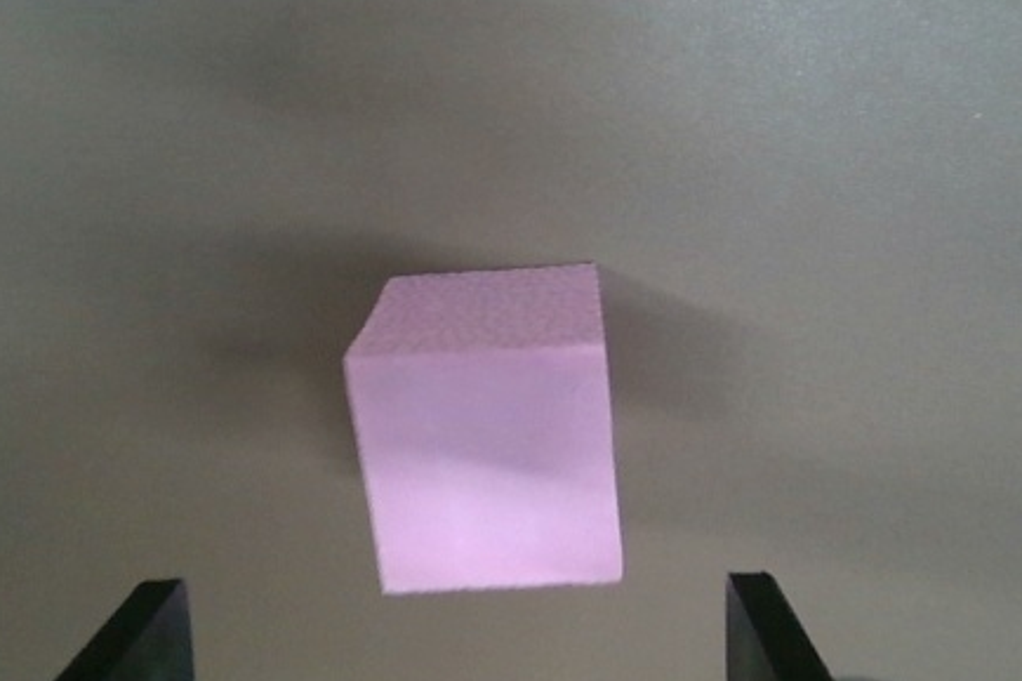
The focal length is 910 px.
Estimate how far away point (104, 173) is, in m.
0.254
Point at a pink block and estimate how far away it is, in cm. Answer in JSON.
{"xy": [476, 368], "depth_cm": 20.7}
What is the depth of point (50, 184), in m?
0.256
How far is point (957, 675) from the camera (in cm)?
28.7
